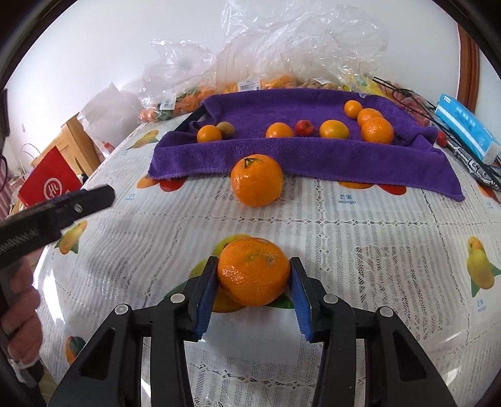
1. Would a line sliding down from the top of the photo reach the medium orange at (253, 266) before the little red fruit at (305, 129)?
No
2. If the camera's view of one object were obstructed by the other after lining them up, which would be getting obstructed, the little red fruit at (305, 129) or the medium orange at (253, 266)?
The little red fruit
